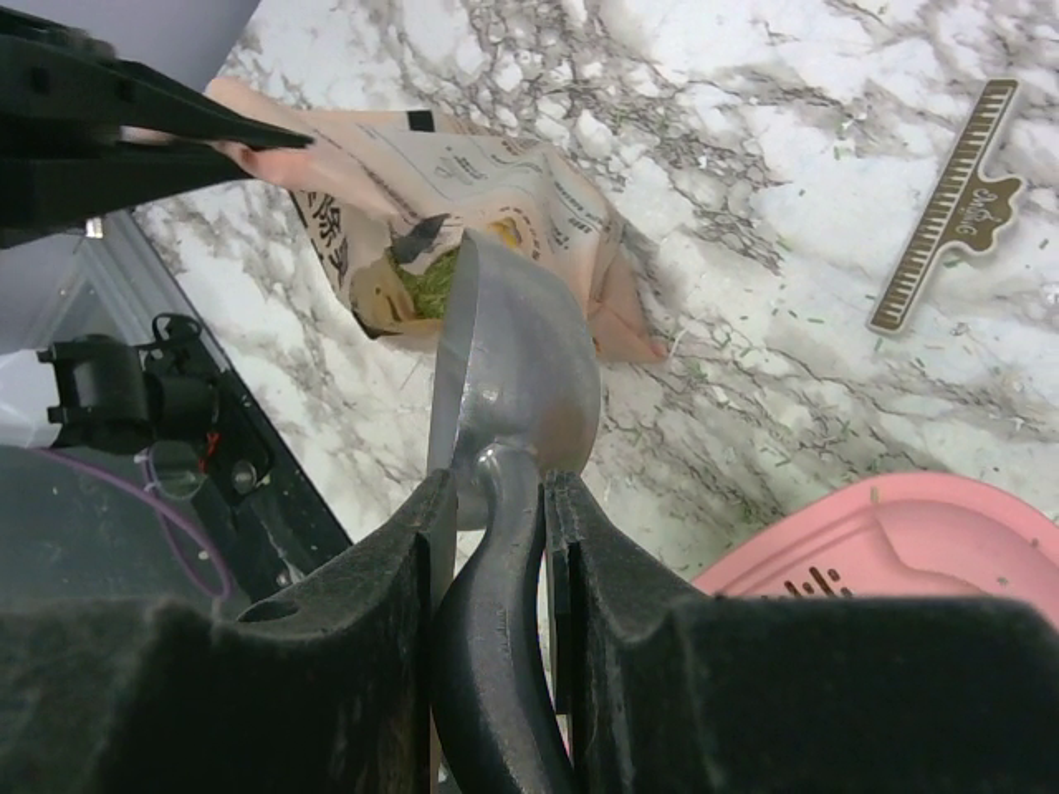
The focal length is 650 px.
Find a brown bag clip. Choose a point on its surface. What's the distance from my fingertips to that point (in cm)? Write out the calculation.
Where the fingertips would meet: at (502, 480), depth ≈ 14.9 cm
Brown bag clip: at (947, 205), depth ≈ 35.6 cm
Forward = object depth - fingertip depth = 35.6 - 14.9 = 20.7 cm
Right of the fingertips ≈ 23.6 cm
Down from the fingertips ≈ -12.6 cm
Straight-line distance = √(forward² + right² + down²) = √(20.7² + 23.6² + (-12.6)²) = 33.8 cm
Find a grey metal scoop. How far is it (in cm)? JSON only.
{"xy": [517, 373], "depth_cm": 15.5}
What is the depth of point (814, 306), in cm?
39.2
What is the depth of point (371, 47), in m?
0.555
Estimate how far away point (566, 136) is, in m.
0.470
